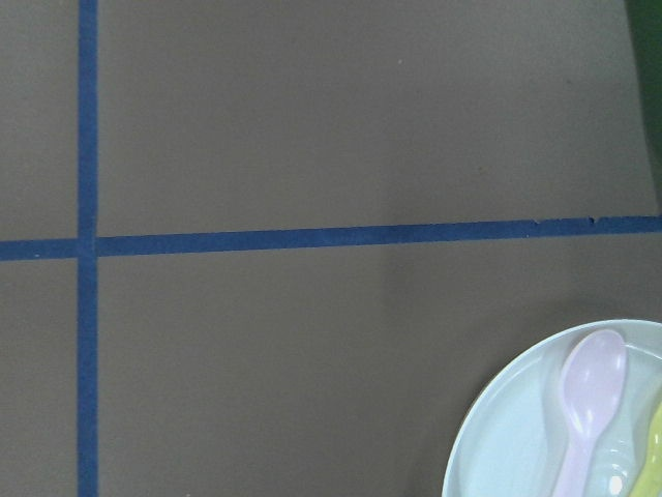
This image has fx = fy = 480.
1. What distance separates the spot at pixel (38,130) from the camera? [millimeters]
Estimated at 246 millimeters.
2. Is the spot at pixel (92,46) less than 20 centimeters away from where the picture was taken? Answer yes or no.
no
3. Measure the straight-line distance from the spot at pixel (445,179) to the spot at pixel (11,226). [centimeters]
Best guess: 22.5 centimeters.
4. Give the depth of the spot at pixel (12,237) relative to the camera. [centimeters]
It's roughly 24.2 centimeters from the lens.
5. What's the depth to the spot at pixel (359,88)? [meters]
Its depth is about 0.259 meters.
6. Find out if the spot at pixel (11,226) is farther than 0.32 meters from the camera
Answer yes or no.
no
